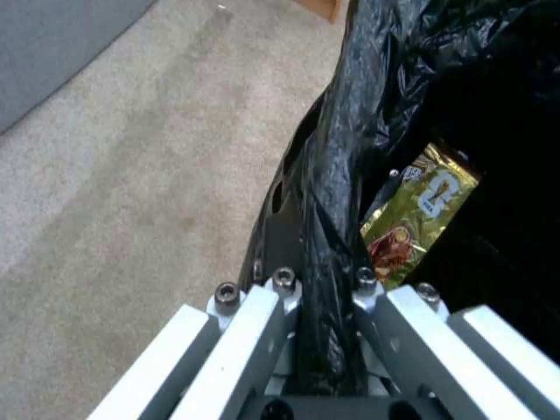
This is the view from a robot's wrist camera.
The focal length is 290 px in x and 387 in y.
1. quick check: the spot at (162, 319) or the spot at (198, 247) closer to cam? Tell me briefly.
It's the spot at (162, 319).
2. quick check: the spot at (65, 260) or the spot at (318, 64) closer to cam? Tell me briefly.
It's the spot at (65, 260).
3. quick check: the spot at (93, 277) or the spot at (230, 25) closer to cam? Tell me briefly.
It's the spot at (93, 277).
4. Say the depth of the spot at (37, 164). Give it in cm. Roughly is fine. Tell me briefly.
44 centimeters.
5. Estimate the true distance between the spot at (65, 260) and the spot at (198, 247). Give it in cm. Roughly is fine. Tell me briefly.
18 centimeters or so.
